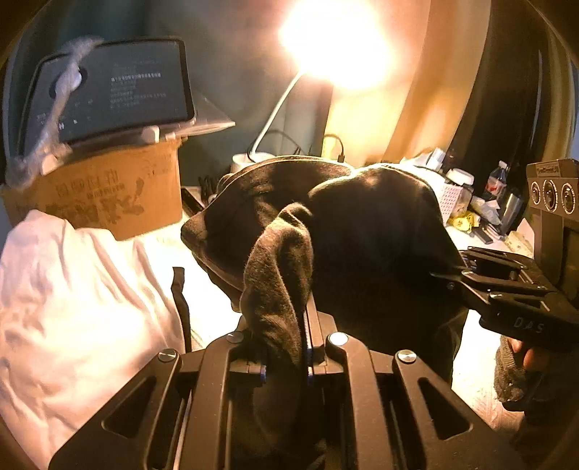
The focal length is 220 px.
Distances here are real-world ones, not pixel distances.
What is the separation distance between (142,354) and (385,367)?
172 millimetres

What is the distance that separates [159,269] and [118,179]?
12.4 cm

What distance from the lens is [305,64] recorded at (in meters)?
0.267

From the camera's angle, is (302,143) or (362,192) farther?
(302,143)

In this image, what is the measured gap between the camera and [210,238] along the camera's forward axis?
12.1 cm

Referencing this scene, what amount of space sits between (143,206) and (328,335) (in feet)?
0.911

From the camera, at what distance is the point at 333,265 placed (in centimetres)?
11.2

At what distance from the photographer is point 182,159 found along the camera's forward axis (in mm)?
350

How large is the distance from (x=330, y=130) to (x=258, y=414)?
44.0 centimetres

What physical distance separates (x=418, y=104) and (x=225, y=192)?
20.27 inches

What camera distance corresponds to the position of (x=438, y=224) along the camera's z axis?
115mm

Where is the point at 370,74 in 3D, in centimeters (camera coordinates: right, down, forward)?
(15.2, -30.2, 30.5)

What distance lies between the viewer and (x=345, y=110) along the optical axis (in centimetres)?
36.4

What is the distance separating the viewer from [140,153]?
0.201m

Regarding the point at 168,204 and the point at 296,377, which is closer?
the point at 296,377

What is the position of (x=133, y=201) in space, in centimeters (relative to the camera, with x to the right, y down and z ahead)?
(-19.5, -4.7, 22.9)

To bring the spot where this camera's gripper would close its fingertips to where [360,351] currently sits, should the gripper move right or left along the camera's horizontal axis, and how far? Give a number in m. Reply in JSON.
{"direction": "right", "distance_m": 0.024}

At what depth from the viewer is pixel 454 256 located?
11.1cm

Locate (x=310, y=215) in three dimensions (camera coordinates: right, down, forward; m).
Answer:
(0.011, -0.011, 0.105)

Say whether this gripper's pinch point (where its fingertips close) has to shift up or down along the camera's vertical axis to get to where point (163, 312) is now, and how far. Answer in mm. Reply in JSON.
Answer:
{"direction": "down", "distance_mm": 31}

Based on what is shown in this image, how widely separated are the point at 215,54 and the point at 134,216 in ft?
0.887

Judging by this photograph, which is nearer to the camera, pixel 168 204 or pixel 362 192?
pixel 362 192

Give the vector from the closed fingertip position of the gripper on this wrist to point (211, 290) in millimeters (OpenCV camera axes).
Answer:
(-82, 21, 92)

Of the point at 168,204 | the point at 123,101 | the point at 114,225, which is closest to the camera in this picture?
the point at 123,101

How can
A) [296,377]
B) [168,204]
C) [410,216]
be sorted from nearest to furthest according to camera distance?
[296,377]
[410,216]
[168,204]

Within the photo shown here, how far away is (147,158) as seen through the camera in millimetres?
212

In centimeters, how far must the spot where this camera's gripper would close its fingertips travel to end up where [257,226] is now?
4.6
